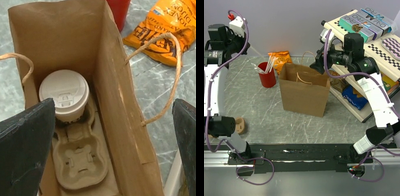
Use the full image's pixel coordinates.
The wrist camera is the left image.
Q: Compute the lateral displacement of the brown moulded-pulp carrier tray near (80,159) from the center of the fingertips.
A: 8.8 centimeters to the left or so.
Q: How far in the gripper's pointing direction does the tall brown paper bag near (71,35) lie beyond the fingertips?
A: 18.8 centimeters along the approach axis.
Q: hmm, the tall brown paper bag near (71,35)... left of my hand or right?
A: Left for the tall brown paper bag near (71,35).
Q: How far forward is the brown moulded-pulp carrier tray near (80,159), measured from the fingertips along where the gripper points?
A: Approximately 10.0 centimeters.
